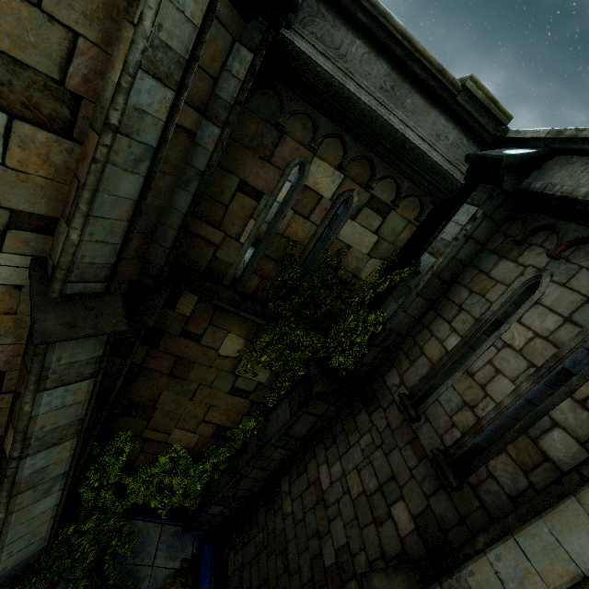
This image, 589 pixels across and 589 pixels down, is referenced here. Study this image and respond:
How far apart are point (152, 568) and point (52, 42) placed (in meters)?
8.73

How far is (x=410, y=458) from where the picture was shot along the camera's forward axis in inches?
163

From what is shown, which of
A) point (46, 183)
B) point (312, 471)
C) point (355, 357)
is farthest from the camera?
point (312, 471)

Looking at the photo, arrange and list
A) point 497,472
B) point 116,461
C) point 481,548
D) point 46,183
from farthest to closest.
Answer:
point 116,461 > point 497,472 > point 46,183 > point 481,548

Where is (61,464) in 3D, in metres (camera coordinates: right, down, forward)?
(-3.68, 2.68, 4.65)

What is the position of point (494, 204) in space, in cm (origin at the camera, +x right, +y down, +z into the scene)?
(290, -130, 426)

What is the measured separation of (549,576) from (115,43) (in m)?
5.68

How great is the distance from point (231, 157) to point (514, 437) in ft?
16.6

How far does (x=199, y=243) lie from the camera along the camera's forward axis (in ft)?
16.3

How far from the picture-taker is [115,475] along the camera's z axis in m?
6.37

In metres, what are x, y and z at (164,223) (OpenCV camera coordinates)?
(-1.91, -1.04, 4.31)

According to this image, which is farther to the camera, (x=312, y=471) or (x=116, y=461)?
(x=116, y=461)

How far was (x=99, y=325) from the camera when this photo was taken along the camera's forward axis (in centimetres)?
376

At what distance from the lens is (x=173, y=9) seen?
2553 millimetres

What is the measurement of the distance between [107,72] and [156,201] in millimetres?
1509

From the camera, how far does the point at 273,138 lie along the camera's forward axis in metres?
4.38

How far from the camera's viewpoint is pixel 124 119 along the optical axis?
2.81 m

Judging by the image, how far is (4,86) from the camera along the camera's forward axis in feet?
7.91

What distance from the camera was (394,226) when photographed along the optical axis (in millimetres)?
5289

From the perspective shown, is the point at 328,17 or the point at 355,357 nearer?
the point at 328,17

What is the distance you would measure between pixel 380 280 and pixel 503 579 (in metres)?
3.83

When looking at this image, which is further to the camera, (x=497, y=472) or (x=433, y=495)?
(x=433, y=495)

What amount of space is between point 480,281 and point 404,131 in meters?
2.48
